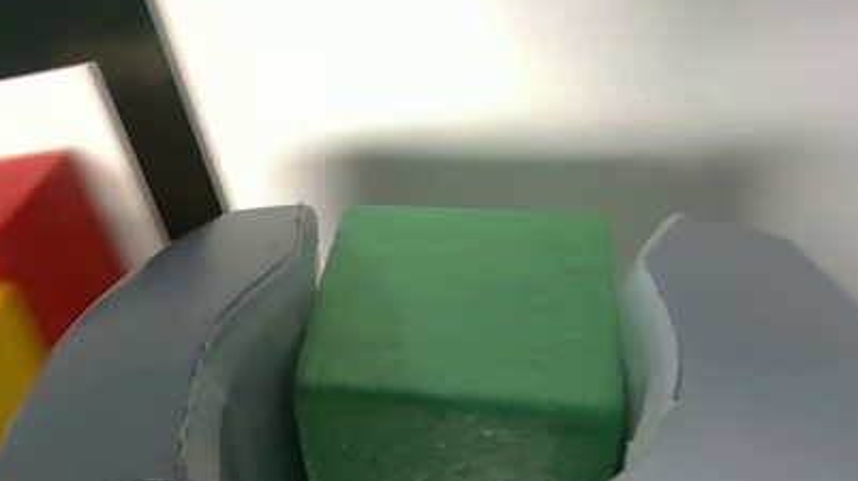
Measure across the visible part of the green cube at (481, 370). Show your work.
Real span ≈ 4.0 cm
Opposite edges: (296, 379), (623, 364)
Span in pixels = √((623 - 296)² + (379 - 364)²) = 327 px
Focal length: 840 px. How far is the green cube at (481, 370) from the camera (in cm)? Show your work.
Depth = focal length × real span / span in pixels = 840 × 4.0 / 327 = 10.3 cm
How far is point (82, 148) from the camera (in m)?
0.172
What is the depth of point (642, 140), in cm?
14.8
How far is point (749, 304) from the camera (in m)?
0.085
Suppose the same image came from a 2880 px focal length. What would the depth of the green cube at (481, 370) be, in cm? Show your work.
Depth = focal length × real span / span in pixels = 2880 × 4.0 / 327 = 35.2 cm
